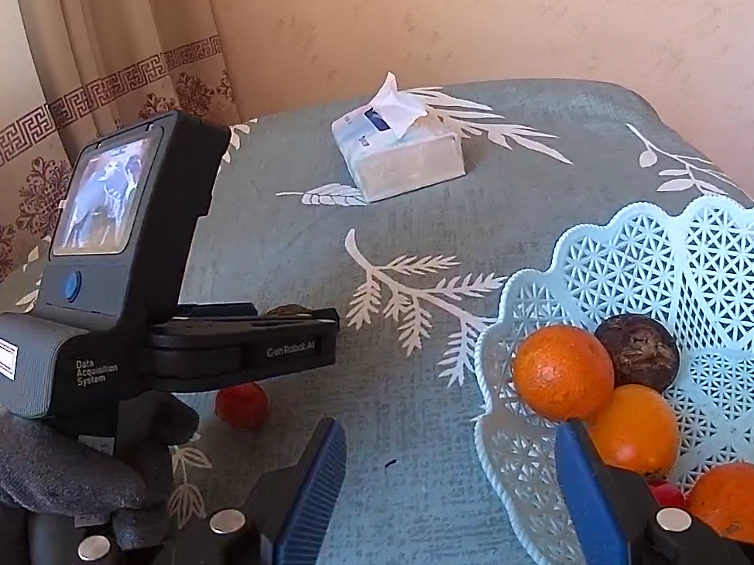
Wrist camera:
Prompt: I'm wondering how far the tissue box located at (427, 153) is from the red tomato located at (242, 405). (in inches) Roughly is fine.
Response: roughly 10 in

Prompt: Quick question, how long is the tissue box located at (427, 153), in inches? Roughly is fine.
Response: roughly 4 in

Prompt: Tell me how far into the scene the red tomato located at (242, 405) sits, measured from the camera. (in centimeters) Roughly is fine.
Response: roughly 22 cm

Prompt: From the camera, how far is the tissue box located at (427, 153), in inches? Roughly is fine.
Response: roughly 15 in

